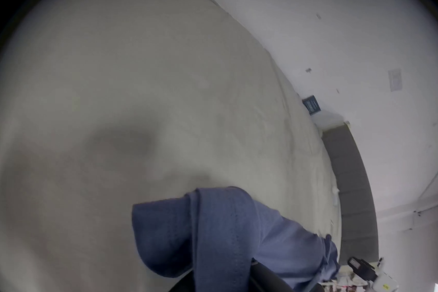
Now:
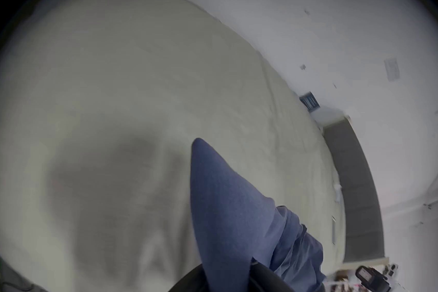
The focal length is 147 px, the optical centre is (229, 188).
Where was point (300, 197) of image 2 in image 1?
[308, 201]
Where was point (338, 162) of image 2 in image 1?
[336, 166]
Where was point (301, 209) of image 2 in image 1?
[308, 213]
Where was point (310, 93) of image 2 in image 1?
[313, 96]
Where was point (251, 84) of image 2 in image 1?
[266, 81]
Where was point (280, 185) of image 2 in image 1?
[293, 188]
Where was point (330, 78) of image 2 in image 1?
[334, 83]
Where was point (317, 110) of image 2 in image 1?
[318, 113]
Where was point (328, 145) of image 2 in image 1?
[326, 149]
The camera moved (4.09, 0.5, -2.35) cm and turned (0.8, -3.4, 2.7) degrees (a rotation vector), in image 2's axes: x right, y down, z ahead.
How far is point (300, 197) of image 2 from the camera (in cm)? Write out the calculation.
Match in image 1: (308, 201)
Lens distortion: too large to triangulate
Estimated depth: about 35.8 cm
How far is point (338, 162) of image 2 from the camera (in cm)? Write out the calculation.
Match in image 1: (336, 166)
Lens distortion: too large to triangulate
Estimated depth: about 89.8 cm
